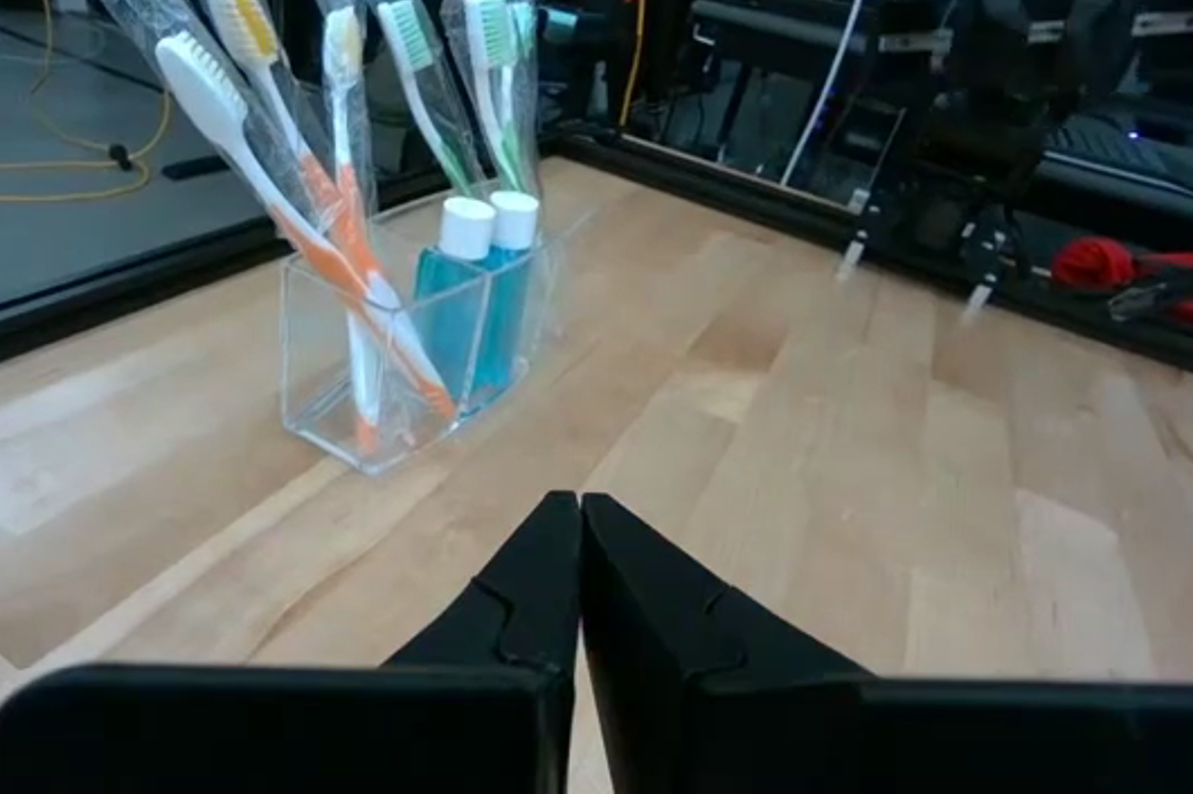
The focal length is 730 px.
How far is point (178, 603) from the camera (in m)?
0.236
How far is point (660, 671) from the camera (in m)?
0.065
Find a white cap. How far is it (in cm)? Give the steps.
Position in the image: (467, 221)
Edges: (462, 259), (471, 199)
Apparent size = sqrt((471 - 462)^2 + (259 - 199)^2) = 61 px
Physical size: about 2.6 cm
Distance from the camera = focal length * physical size / apparent size = 730 * 2.6 / 61 = 31.1 cm
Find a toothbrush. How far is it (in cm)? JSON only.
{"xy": [208, 95], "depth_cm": 21.1}
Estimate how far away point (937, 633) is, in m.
0.286
